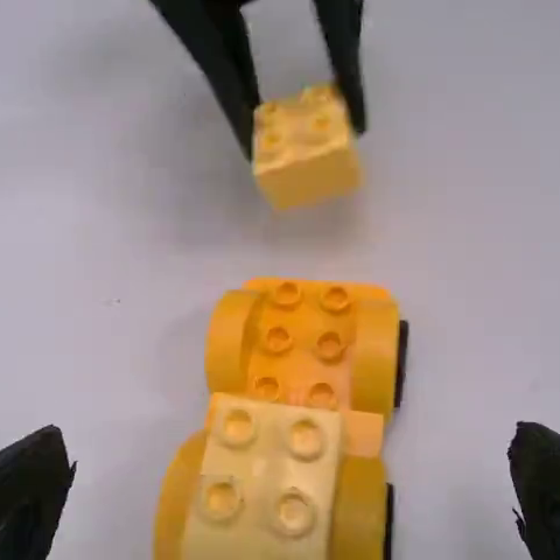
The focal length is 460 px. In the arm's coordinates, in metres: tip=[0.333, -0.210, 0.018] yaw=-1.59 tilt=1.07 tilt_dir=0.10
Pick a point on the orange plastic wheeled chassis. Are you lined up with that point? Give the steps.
Orange plastic wheeled chassis: pixel (302, 334)
Going straight down, the gripper lands at: (306, 467)
Error right in the image ~ -0.002 m
Error up in the image ~ 0.043 m
Image right, in the arm's axes = (cos(yaw), sin(yaw)) = (cos(-1.59), sin(-1.59)) = (-0.019, -1.000)
Image up, in the arm's axes = (-sin(yaw), cos(yaw)) = (1.000, -0.019)
Move = error right * image right + error up * image up = -0.002 * (-0.019, -1.000) + 0.043 * (1.000, -0.019) = (0.043, 0.001) m
Goal = tip + move = (0.333, -0.210) + (0.043, 0.001) = (0.376, -0.209) m
Distance to move = sqrt(0.043**2 + 0.001**2) = 0.043 m
Lined up (within 0.02 m)? 0.043 >= 0.02, so no
